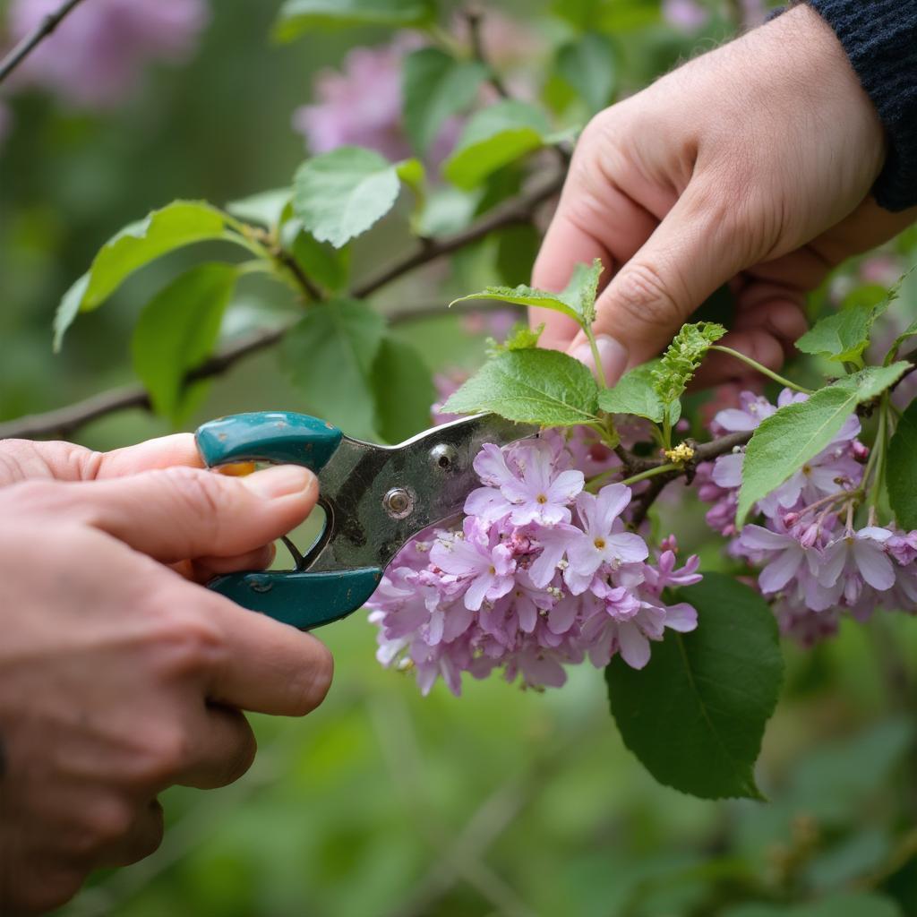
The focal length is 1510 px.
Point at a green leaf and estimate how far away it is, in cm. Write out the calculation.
Position in the image: (704, 692)
Edges: (675, 788), (739, 582)
Apparent size = √((739 − 675)² + (788 − 582)²) = 216 px
Physical size ≈ 5.8 cm
Distance from the camera = focal length × physical size ÷ apparent size = 1510 × 5.8 ÷ 216 = 40.5 cm
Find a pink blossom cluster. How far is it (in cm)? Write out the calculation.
Position in the image: (528, 578)
Edges: (372, 614), (674, 543)
Apparent size = √((674 − 372)² + (614 − 543)²) = 310 px
Physical size ≈ 8.0 cm
Distance from the camera = focal length × physical size ÷ apparent size = 1510 × 8.0 ÷ 310 = 39.0 cm
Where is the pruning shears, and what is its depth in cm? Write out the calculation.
Position in the image: (349, 502)
Edges: (209, 582), (531, 425)
Apparent size = √((531 − 209)² + (582 − 425)²) = 358 px
Physical size ≈ 9.5 cm
Distance from the camera = focal length × physical size ÷ apparent size = 1510 × 9.5 ÷ 358 = 40.1 cm
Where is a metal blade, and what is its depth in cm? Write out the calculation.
Position in the image: (398, 489)
Edges: (302, 568), (533, 424)
Apparent size = √((533 − 302)² + (568 − 424)²) = 272 px
Physical size ≈ 7.3 cm
Distance from the camera = focal length × physical size ÷ apparent size = 1510 × 7.3 ÷ 272 = 40.5 cm
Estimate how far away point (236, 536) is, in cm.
37.7
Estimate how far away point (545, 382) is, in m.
0.392
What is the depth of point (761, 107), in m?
0.428
